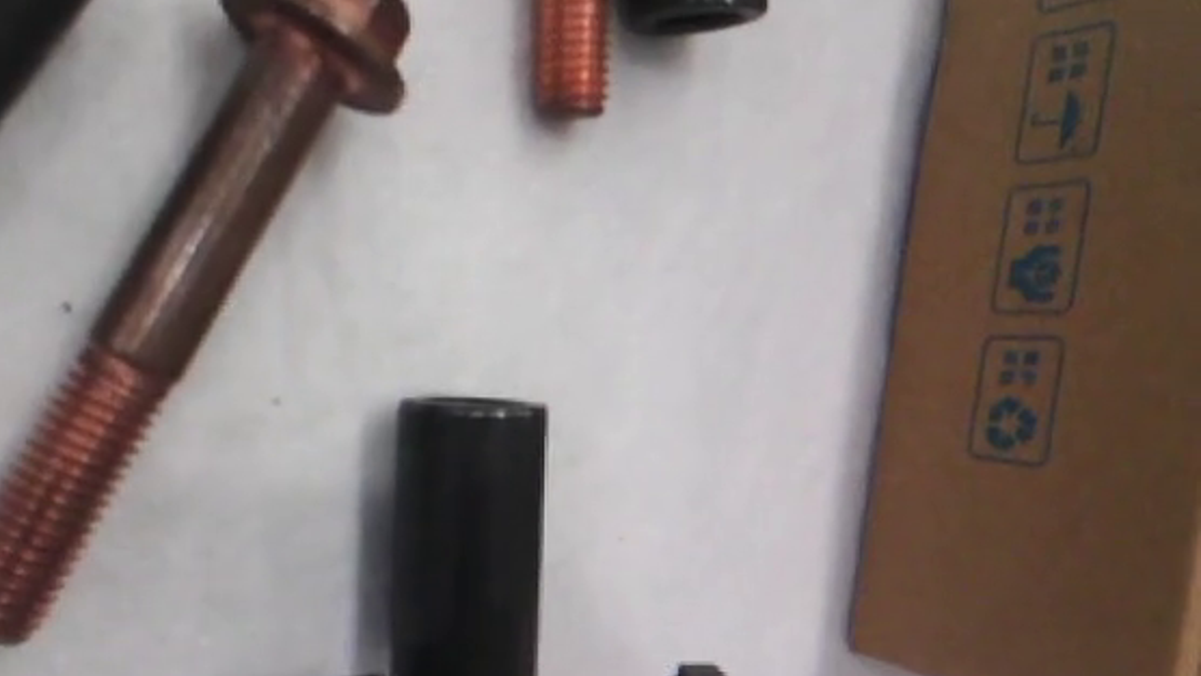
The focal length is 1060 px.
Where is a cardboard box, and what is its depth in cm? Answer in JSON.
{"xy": [1050, 355], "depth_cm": 15.2}
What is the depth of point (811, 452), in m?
0.169
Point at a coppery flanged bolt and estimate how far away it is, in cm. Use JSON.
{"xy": [173, 314], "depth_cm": 10.3}
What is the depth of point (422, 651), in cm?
12.2
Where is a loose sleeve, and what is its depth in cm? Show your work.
Pixel: (469, 543)
Edges: (389, 546), (541, 552)
Span in pixels = √((541 - 389)² + (552 - 546)²) = 152 px
Real span ≈ 1.8 cm
Distance from the camera = focal length × real span / span in pixels = 1060 × 1.8 / 152 = 12.6 cm
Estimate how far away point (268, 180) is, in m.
0.105
